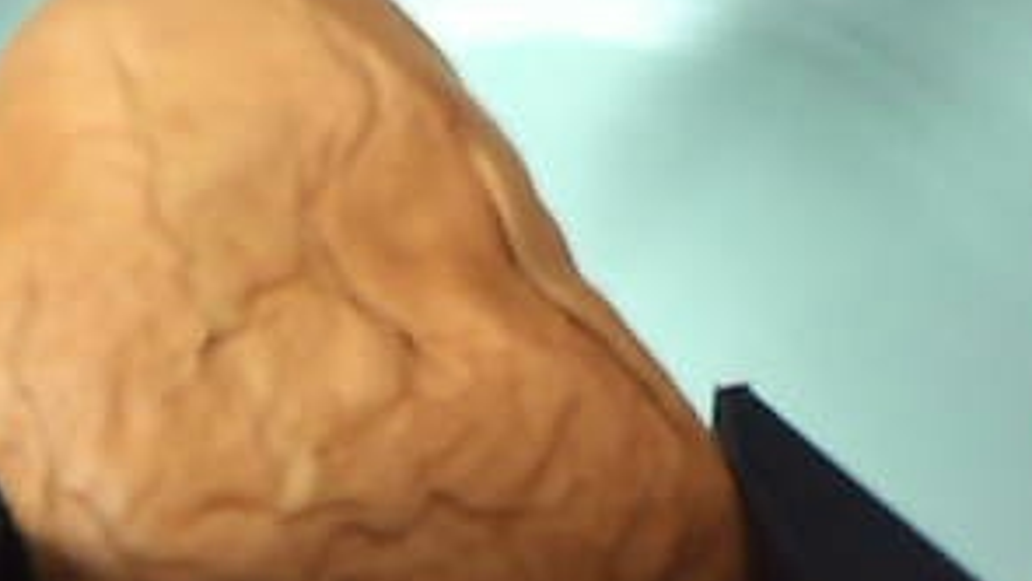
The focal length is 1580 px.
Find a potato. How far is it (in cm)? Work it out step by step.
Position in the image: (383, 530)
Edges: (33, 549), (657, 365)
Span in the image = sqrt((657 - 33)^2 + (549 - 365)^2) = 651 px
Actual span ≈ 4.0 cm
Depth = focal length * actual span / span in the image = 1580 * 4.0 / 651 = 9.7 cm
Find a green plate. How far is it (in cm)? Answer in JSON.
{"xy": [890, 173], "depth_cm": 19.5}
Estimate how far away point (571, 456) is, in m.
0.094
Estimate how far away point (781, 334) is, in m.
0.199
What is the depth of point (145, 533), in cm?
9.1
